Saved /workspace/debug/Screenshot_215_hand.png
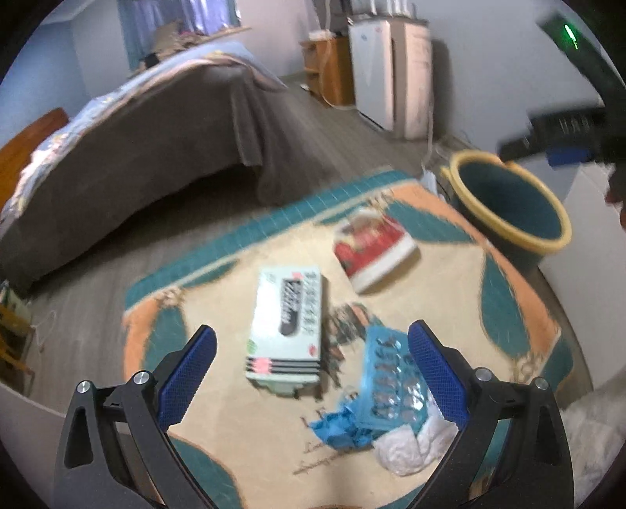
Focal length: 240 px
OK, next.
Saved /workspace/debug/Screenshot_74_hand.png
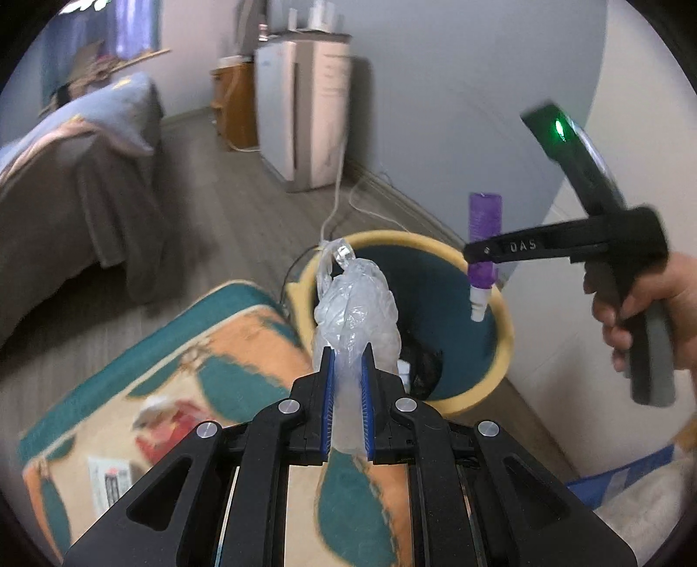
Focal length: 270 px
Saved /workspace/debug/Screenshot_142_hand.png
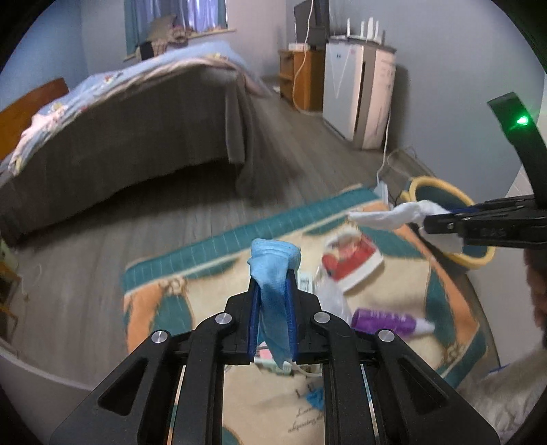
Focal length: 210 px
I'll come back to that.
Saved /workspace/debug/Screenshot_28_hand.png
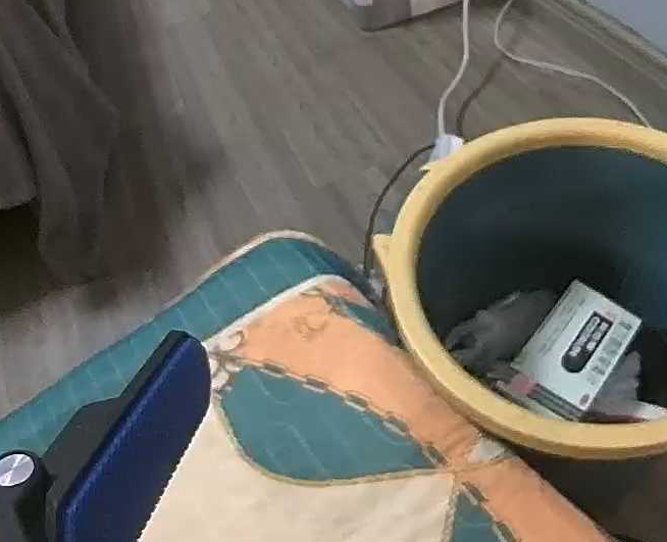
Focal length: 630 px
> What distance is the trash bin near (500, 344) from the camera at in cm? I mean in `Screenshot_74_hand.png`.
27.1
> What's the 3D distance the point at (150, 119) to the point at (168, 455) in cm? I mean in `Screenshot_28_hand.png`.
98.9
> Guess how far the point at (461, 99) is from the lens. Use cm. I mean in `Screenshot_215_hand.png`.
70.4
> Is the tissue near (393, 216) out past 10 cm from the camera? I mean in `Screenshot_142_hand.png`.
yes
